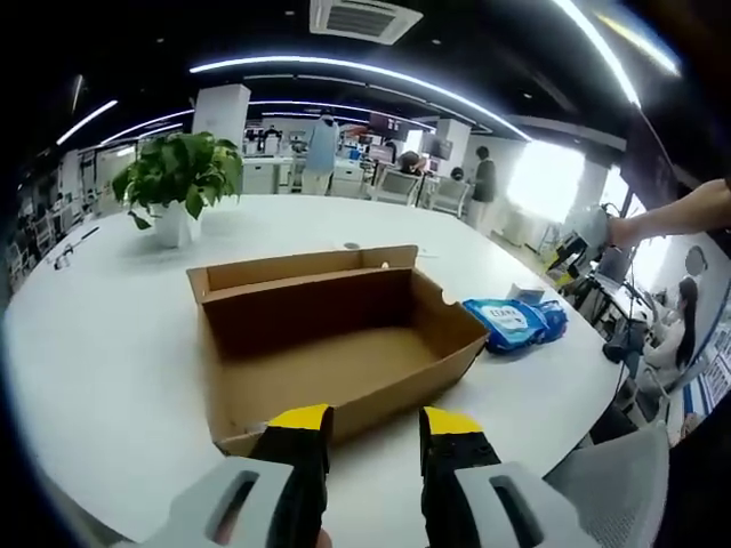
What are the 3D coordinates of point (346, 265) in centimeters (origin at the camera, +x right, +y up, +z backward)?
(-5.9, 6.2, -46.8)

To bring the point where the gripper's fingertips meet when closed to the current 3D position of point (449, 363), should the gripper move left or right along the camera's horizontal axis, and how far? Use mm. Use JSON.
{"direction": "right", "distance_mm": 77}

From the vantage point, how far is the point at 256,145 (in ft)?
13.227

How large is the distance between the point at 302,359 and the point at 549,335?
19.06 inches

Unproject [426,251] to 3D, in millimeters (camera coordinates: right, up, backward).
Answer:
(145, 131, -680)

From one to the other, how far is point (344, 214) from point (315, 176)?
2.050 meters

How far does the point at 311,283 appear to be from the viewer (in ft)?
0.901

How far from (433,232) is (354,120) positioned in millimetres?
5871

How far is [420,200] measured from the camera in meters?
3.337

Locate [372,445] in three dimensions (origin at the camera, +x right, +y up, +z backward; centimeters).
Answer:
(-0.4, -15.2, -21.3)

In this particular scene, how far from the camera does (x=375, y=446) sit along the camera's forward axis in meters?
0.212

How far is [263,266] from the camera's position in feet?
1.229

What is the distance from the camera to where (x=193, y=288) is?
0.647 ft

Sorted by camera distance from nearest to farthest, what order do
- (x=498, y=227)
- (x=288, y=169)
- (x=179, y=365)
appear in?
1. (x=179, y=365)
2. (x=288, y=169)
3. (x=498, y=227)

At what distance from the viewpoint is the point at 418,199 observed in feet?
11.030

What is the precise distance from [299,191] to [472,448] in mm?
3117

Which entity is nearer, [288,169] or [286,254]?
[286,254]

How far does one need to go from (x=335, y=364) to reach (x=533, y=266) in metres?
4.002

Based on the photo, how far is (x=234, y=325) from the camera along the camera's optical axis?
24.0 centimetres

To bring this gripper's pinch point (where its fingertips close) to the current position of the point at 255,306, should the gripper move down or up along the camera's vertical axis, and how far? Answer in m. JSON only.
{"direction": "up", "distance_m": 0.040}

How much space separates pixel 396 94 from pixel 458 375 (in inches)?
214.67

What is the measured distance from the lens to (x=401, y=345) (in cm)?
34.2

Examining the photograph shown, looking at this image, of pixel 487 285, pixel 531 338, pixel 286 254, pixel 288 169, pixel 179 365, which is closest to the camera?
pixel 179 365

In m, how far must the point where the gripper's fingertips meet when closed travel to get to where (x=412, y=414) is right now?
0.160

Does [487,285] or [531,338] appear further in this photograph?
[487,285]

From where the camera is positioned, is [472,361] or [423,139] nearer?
[472,361]

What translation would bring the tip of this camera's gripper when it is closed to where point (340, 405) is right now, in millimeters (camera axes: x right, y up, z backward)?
(-24, -29, -38)
